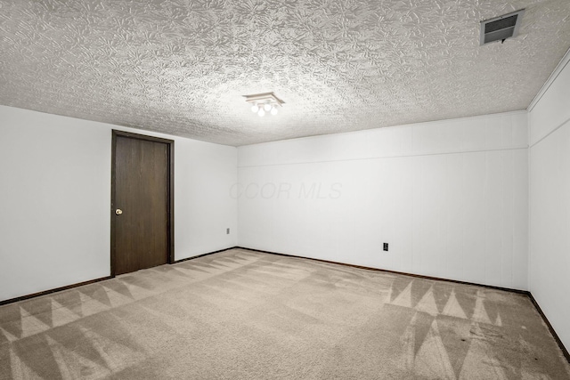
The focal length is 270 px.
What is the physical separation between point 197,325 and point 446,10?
315 cm

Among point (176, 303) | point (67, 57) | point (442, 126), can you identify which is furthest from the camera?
point (442, 126)

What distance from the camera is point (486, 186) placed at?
11.8 ft

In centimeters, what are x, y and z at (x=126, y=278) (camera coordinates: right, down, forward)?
(-243, 135, 405)

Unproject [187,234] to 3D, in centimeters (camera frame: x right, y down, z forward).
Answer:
(-190, 87, 518)

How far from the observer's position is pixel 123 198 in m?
4.25

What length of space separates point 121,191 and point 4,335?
2229 mm

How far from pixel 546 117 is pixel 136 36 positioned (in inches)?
146

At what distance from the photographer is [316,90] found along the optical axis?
8.95 ft

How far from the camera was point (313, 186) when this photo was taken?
5.15 meters

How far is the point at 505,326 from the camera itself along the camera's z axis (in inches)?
101

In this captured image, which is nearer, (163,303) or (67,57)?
(67,57)

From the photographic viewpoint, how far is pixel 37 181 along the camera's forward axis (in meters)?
3.38

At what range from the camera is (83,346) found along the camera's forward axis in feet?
7.35

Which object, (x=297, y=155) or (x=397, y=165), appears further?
(x=297, y=155)

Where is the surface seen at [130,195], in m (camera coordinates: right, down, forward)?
(-2.53, 0.09, 4.34)

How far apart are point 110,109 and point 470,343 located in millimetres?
4549

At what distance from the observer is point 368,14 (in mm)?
1523

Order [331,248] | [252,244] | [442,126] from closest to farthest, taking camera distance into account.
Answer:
[442,126] → [331,248] → [252,244]

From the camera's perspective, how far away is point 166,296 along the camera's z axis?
3322 millimetres

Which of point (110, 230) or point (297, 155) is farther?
point (297, 155)

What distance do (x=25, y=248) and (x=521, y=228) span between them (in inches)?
245

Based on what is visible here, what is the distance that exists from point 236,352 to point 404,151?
3622 mm
